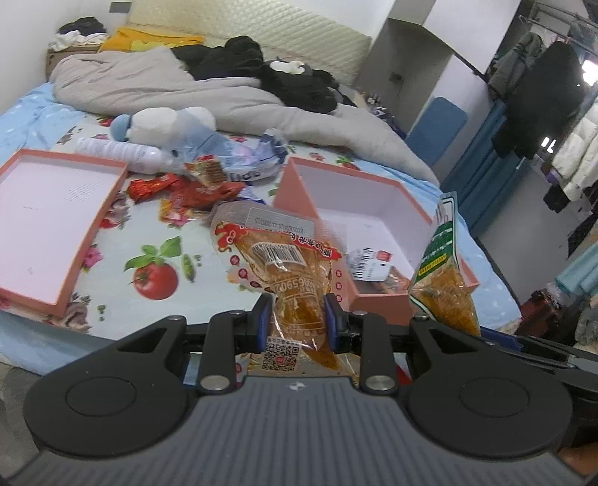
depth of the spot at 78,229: 36.3 centimetres
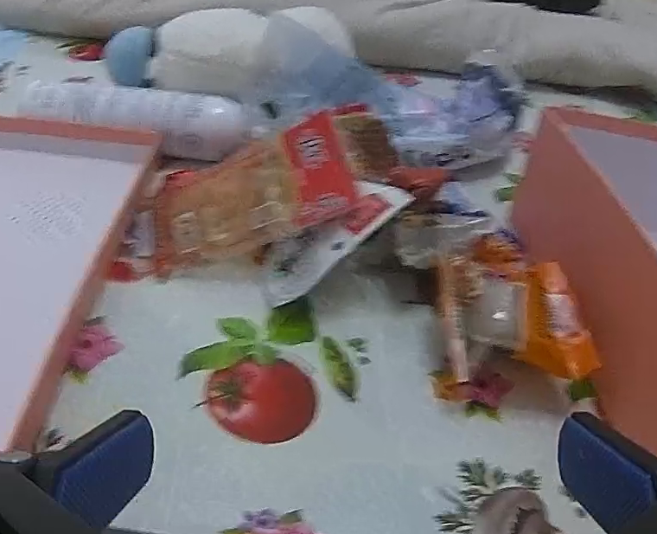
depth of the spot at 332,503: 33.9 centimetres
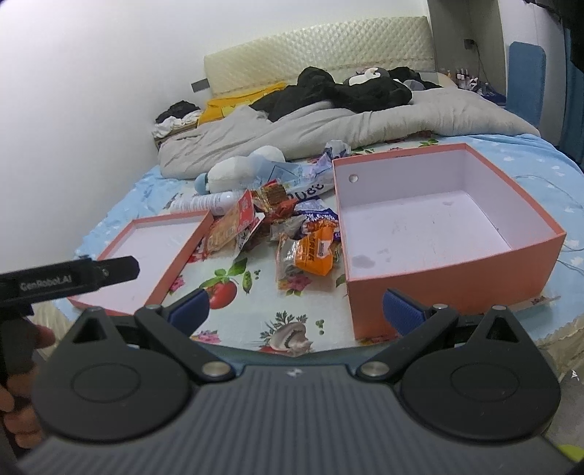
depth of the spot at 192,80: 205.1 centimetres
